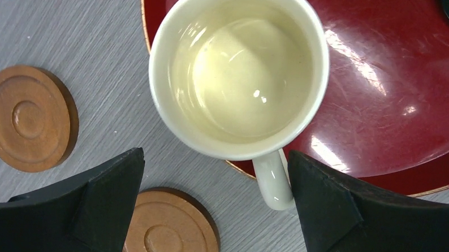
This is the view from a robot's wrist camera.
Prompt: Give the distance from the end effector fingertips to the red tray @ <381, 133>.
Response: 135 millimeters.

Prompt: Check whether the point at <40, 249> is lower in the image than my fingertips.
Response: Yes.

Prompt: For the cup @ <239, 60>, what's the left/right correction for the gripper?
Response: 14 millimeters to the right.

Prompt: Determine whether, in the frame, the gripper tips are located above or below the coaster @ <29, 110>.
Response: Below.

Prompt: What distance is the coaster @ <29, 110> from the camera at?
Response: 249 millimeters.

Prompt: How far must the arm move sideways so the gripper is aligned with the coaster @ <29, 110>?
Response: 192 millimeters to the left.

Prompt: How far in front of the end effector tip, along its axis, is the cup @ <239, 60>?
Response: 36 millimeters.

